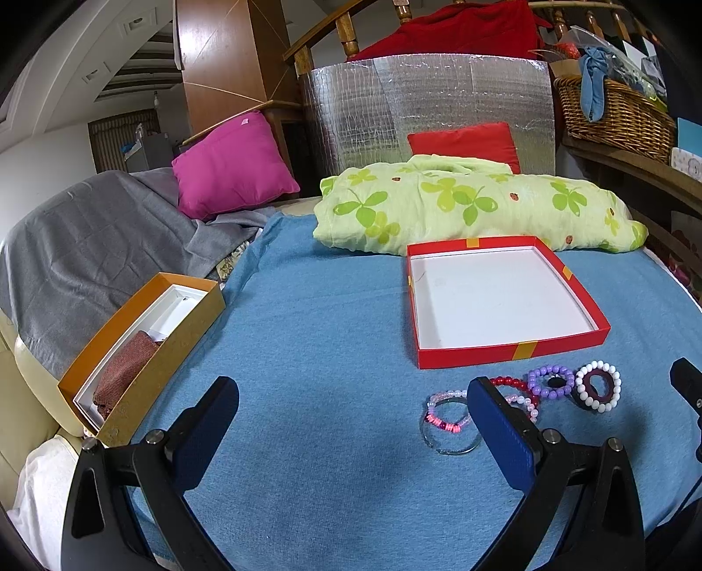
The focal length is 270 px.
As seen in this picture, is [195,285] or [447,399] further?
[195,285]

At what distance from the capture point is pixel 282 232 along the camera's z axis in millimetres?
658

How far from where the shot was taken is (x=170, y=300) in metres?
0.488

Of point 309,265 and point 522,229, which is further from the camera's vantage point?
point 309,265

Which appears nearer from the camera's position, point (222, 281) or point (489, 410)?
point (489, 410)

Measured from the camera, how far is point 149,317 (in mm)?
435

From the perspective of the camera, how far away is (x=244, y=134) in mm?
704

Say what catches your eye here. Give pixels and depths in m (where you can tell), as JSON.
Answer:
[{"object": "orange box", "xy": [141, 347], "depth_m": 0.357}, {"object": "empty red tray", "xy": [513, 352], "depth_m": 0.256}, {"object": "clear bangle", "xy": [451, 452]}, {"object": "white-bead bracelet", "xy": [598, 387]}]

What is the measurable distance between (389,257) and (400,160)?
2.242 feet

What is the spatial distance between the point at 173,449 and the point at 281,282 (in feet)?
1.610

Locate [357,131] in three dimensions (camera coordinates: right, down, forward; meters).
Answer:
(0.027, -0.690, 0.940)

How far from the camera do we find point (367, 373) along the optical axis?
304 mm

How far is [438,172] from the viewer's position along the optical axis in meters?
0.606

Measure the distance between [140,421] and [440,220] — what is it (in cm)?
62.3

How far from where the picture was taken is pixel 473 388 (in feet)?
0.332

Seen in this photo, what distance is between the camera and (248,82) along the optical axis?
68.9 centimetres

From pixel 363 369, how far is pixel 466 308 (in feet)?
0.552

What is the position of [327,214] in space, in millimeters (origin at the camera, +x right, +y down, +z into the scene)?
(-47, -177, 527)
